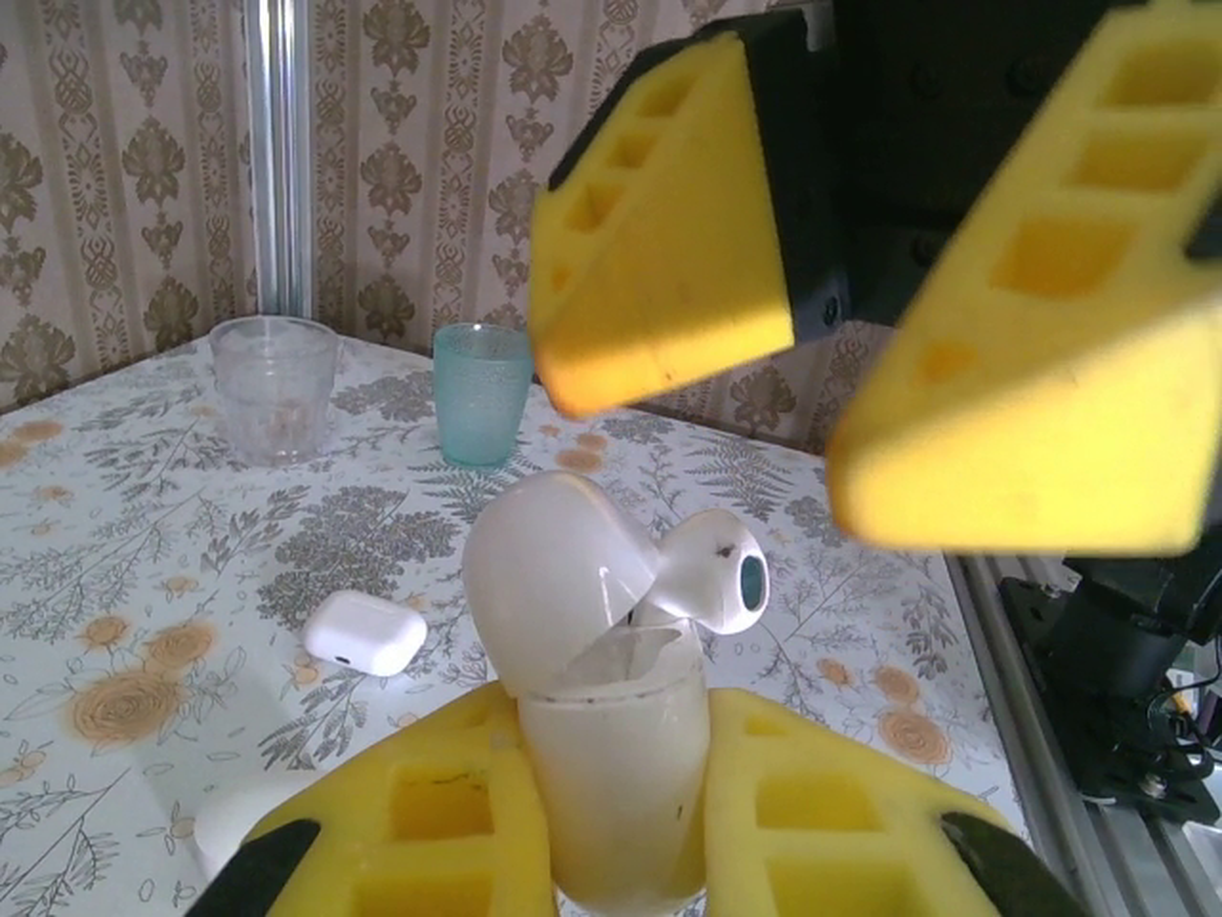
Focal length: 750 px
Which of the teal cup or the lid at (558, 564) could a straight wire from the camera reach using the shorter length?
the lid
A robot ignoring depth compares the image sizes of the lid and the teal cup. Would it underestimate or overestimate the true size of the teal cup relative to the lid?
underestimate
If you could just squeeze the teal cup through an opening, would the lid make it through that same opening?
yes
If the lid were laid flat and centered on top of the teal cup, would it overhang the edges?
no
